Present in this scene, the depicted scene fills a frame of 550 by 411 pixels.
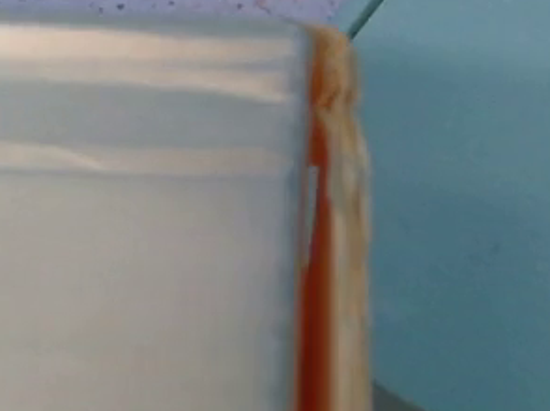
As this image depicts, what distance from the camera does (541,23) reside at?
6.50 inches

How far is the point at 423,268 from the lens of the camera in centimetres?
14.1

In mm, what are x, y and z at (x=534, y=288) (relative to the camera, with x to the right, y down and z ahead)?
(49, 16, 138)

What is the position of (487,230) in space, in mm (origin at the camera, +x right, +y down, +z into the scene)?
(42, 5, 144)

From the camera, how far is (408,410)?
133mm

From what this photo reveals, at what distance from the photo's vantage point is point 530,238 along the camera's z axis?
14.3cm

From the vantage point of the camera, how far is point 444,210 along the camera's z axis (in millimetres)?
146

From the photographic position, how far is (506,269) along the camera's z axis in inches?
5.52

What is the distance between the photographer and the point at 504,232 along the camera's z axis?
0.144 meters

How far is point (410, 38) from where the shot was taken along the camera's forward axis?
0.165 m

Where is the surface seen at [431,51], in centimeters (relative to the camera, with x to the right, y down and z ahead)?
(3.4, -3.4, 16.4)

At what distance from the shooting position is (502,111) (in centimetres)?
15.6
